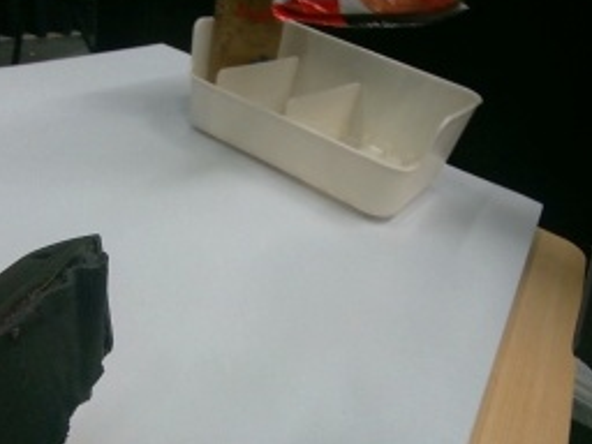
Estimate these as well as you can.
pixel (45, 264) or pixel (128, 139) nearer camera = pixel (45, 264)
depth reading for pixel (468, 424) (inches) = 10.0
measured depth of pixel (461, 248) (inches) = 15.8
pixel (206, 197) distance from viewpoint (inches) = 14.8
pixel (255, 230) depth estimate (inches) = 14.0
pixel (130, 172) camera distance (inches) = 15.0
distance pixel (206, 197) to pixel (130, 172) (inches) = 2.4
